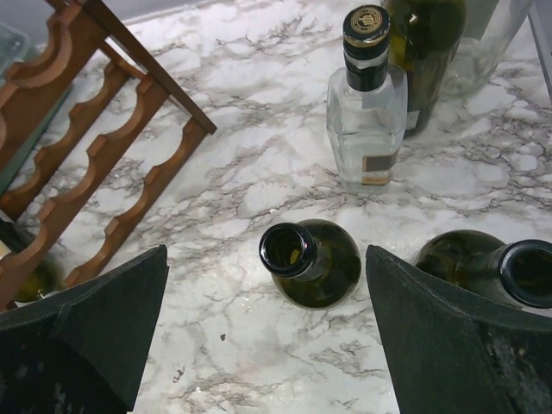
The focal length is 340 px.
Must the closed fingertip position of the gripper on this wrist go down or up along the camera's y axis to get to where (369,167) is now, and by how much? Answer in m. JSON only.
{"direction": "up", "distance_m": 0.063}

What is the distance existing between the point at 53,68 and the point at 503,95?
1.732 feet

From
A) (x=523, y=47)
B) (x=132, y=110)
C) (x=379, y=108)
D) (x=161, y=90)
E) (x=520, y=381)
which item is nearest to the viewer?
(x=520, y=381)

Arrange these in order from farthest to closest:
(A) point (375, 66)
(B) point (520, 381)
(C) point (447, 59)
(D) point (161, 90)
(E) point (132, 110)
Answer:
(E) point (132, 110)
(D) point (161, 90)
(C) point (447, 59)
(A) point (375, 66)
(B) point (520, 381)

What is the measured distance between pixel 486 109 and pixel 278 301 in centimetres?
37.8

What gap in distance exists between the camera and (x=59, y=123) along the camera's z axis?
62.3cm

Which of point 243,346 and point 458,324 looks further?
point 243,346

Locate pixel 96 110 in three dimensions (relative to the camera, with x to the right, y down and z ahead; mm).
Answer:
(-324, -175, 595)

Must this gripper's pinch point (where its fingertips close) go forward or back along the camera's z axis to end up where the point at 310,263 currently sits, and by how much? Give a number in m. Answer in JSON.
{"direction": "forward", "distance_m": 0.024}

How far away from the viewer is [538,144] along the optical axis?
42.0cm

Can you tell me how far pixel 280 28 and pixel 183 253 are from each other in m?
0.40

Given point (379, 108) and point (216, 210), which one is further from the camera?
point (216, 210)

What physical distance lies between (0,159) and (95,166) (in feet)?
0.32

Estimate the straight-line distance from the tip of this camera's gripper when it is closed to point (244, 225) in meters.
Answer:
0.34

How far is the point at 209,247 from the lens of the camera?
1.630 ft

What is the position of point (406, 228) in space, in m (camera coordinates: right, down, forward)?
(0.166, 0.025, 0.436)

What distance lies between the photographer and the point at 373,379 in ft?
1.33

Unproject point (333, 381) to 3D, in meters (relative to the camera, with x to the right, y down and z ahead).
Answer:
(0.068, 0.214, 0.417)

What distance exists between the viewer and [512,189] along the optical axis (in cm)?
41.6

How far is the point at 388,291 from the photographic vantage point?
115 mm

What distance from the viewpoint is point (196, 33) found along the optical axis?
0.60 m

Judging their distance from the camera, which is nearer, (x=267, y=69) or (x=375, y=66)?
(x=375, y=66)

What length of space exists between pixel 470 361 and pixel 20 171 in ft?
2.50

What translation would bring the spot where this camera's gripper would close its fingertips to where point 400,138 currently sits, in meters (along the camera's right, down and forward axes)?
(0.113, -0.082, 0.148)

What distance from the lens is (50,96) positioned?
322 mm

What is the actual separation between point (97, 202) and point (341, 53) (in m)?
0.46

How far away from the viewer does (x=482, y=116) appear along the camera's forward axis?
0.44 meters
